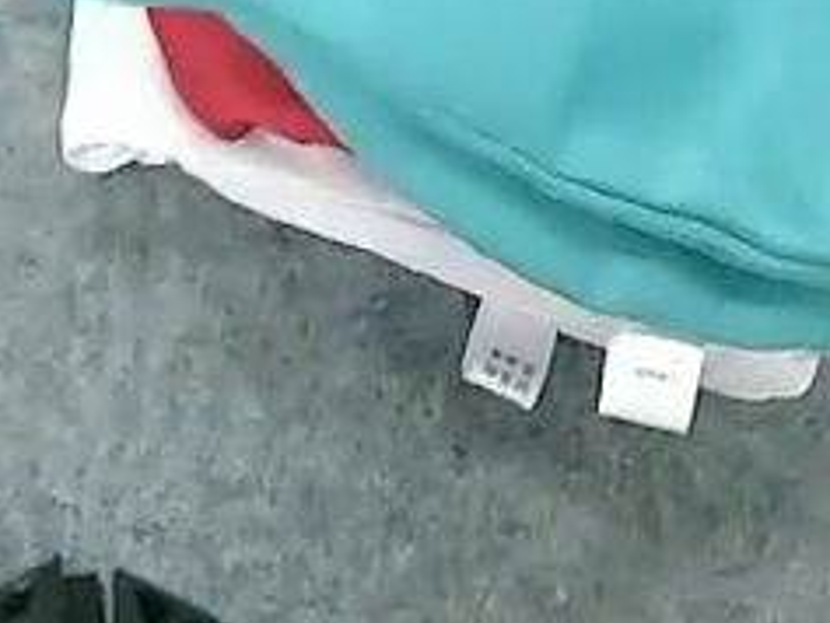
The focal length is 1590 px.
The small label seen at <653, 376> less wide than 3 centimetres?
Yes.

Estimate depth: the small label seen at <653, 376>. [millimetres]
235 millimetres.

